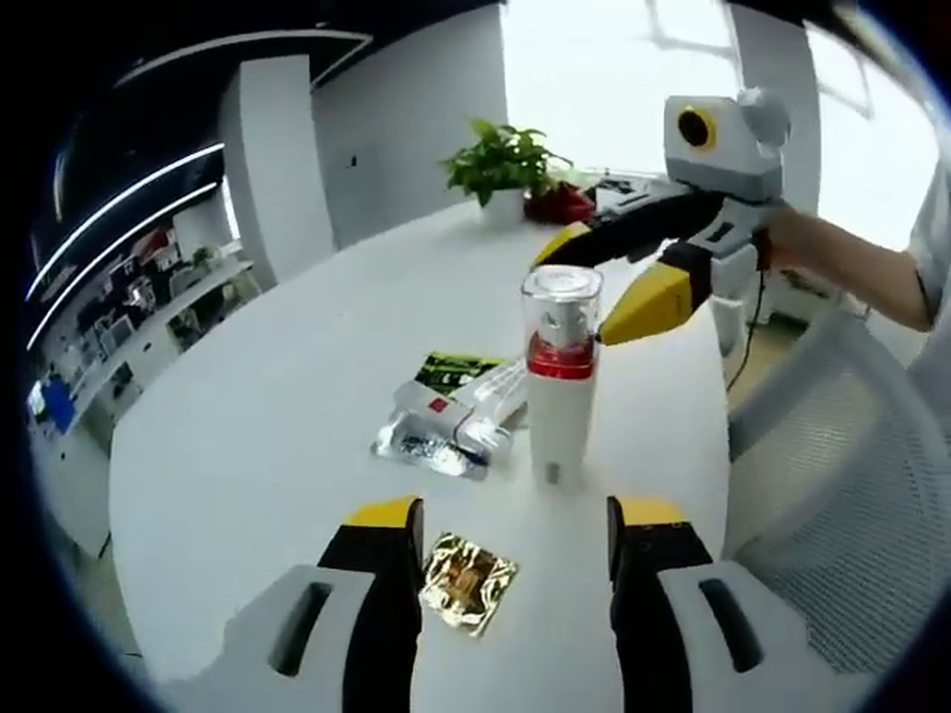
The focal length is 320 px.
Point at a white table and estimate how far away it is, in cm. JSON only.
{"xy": [268, 430], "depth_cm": 30.6}
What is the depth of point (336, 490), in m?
0.243
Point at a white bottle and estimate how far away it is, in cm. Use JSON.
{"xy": [559, 401], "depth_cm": 17.4}
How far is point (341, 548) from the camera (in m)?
0.070
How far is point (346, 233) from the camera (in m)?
2.764
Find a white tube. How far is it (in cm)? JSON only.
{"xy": [491, 404], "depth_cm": 28.6}
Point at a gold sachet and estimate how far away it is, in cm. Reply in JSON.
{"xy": [467, 584], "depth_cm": 17.7}
